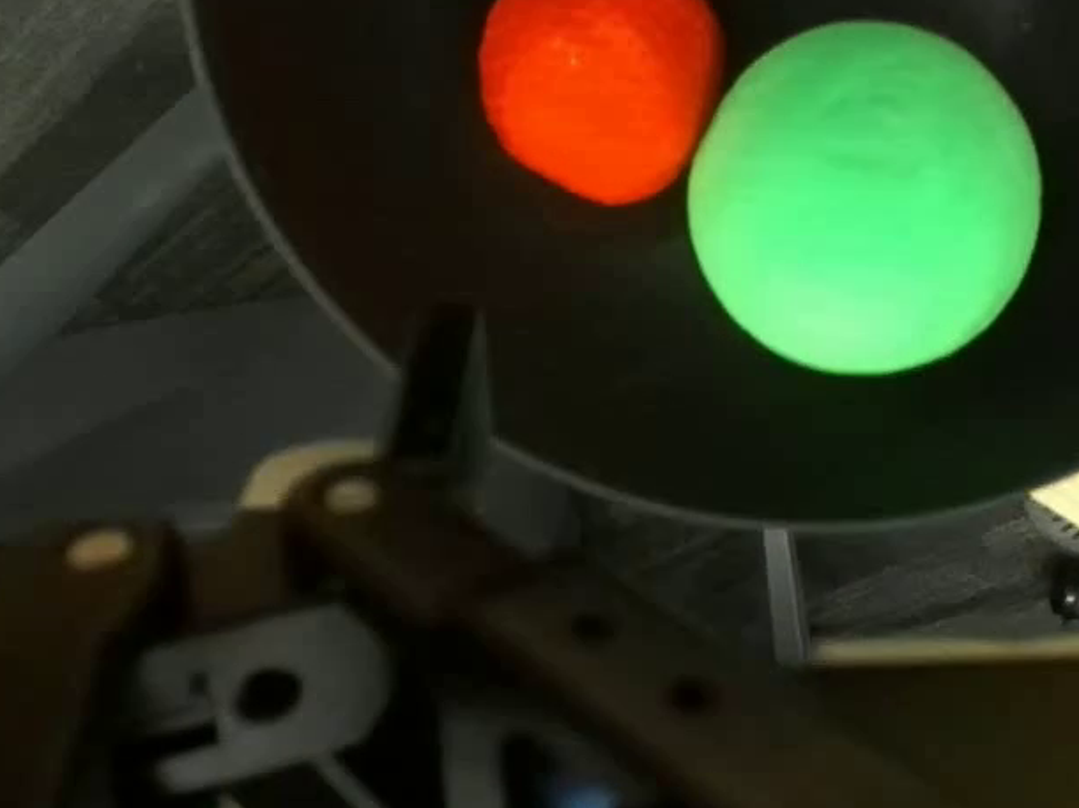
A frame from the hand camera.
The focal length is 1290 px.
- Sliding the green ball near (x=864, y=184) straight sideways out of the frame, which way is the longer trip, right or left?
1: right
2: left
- 2
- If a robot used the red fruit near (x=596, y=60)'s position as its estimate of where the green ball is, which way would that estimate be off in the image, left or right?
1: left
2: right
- 1
